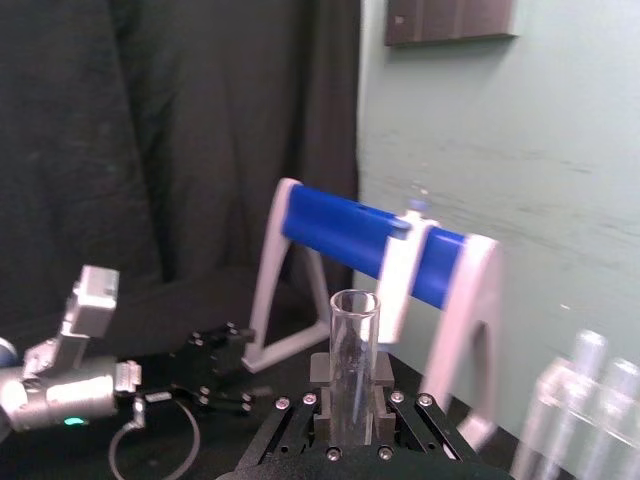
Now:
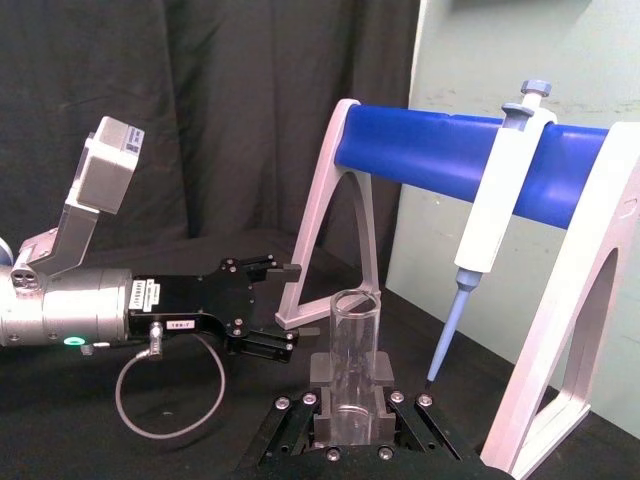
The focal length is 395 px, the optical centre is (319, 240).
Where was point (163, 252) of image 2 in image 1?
[141, 300]
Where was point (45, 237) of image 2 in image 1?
[44, 348]
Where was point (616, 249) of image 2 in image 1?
[483, 321]
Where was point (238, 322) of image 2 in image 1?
[204, 391]
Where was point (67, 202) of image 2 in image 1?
[62, 331]
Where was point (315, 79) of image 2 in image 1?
[269, 130]
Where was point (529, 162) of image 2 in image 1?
[415, 260]
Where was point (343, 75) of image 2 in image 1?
[295, 123]
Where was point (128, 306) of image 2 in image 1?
[115, 388]
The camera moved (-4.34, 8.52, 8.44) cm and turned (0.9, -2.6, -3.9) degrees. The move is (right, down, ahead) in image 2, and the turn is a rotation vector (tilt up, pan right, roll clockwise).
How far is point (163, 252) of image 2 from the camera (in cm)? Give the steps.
In image 1: (141, 300)
Lens distortion: small
With the camera's turn undone = (141, 300) rotated by (-0.9, 2.6, 3.9) degrees = (158, 294)
Parallax in y = 294 - 252 = 42 px
Pixels from centre = 294 - 240 = 54 px
Depth = (focal length * move down - pixels from centre * move ahead) / parallax = (395 * 8.52 - 54 * 8.44) / 42 = (3365.4 - 455.76) / 42 = 2909.64 / 42 = 69.3 cm
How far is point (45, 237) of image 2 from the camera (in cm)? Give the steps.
In image 1: (44, 348)
Lens distortion: small
With the camera's turn undone = (44, 348) rotated by (-0.9, 2.6, 3.9) degrees = (62, 333)
Parallax in y = 333 - 237 = 96 px
Pixels from centre = 333 - 240 = 93 px
Depth = (focal length * move down - pixels from centre * move ahead) / parallax = (395 * 8.52 - 93 * 8.44) / 96 = (3365.4 - 784.92) / 96 = 2580.48 / 96 = 26.9 cm
